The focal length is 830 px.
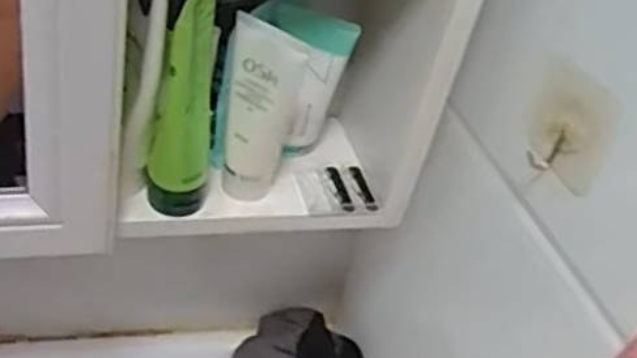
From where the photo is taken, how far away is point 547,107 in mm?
484

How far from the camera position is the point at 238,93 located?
19.56 inches

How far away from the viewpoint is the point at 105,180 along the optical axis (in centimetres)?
45.0

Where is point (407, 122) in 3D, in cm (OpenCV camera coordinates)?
(5.3, -3.5, 52.8)

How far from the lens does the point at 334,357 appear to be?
72.5 centimetres

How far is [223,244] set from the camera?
72.9 centimetres

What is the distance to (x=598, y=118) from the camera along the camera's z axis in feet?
1.503

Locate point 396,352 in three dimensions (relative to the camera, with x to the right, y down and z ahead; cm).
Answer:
(7.2, 16.4, 81.3)

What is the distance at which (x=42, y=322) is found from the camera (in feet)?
2.313

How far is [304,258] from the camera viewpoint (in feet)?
2.441

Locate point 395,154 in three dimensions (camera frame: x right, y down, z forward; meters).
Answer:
(0.047, -0.015, 0.542)

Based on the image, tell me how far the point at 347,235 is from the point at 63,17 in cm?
40.6

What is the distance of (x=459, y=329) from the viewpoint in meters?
0.811

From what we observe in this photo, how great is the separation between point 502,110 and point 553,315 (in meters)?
0.335
